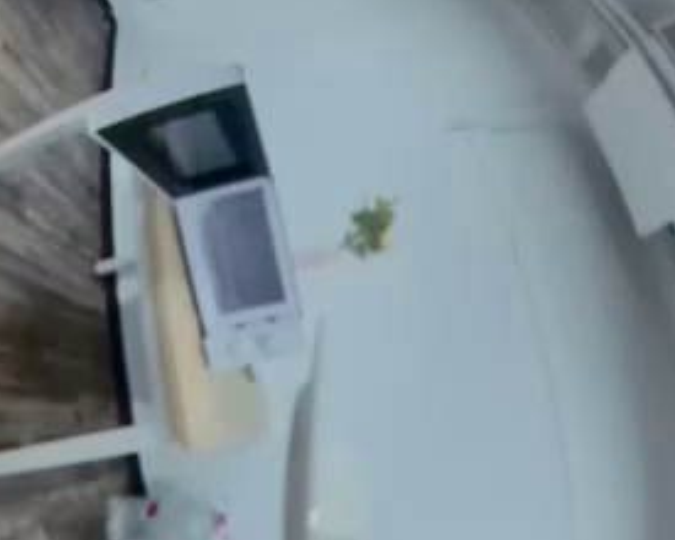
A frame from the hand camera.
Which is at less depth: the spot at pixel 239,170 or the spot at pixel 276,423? spot at pixel 239,170
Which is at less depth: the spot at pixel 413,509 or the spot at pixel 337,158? spot at pixel 413,509
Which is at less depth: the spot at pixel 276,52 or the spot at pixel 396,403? spot at pixel 396,403
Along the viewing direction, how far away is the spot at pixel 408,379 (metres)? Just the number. 1.62
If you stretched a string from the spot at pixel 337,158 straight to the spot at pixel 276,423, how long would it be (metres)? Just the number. 1.39
